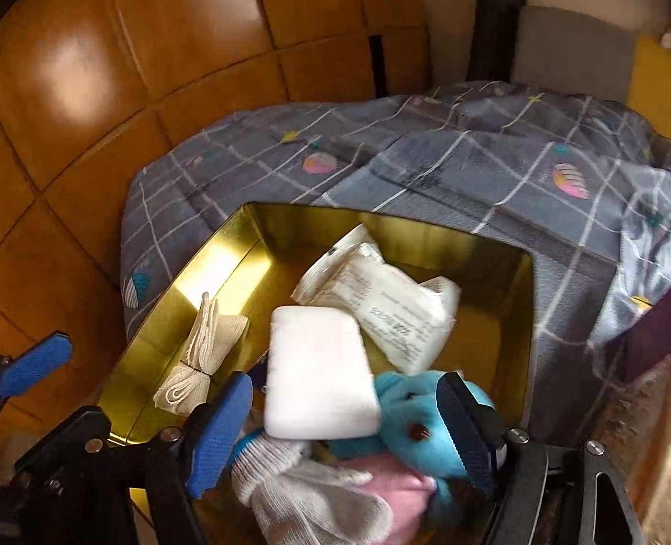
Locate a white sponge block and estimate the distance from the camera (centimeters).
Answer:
[320, 373], 15.2 centimeters

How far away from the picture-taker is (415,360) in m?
0.19

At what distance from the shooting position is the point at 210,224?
37.8 cm

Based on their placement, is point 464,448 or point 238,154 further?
point 238,154

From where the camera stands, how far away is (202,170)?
20.44 inches

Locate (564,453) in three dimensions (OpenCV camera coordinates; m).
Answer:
(0.068, 0.052, 0.053)

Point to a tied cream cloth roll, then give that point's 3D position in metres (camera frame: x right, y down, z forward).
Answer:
(204, 354), at (-0.103, 0.062, 0.206)

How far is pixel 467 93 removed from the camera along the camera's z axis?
569 millimetres

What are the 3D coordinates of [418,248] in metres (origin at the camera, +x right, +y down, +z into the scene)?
(0.069, -0.021, 0.238)

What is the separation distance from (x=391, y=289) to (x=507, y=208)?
19.4cm

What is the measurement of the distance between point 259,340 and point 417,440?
16.8 cm

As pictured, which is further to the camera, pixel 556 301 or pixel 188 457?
pixel 556 301

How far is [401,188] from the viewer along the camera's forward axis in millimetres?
342

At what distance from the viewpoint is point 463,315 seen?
0.21 m

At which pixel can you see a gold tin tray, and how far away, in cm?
(512, 306), 20.0 cm

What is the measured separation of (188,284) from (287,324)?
0.423ft

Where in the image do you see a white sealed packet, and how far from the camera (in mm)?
[393,316], 194 mm

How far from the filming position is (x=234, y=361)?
231 mm

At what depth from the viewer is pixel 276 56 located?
0.70 m

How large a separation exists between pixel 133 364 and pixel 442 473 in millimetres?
247

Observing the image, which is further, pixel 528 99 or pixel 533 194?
pixel 528 99

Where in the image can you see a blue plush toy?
[412,415]

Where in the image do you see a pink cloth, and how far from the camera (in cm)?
[389, 486], 11.3 cm
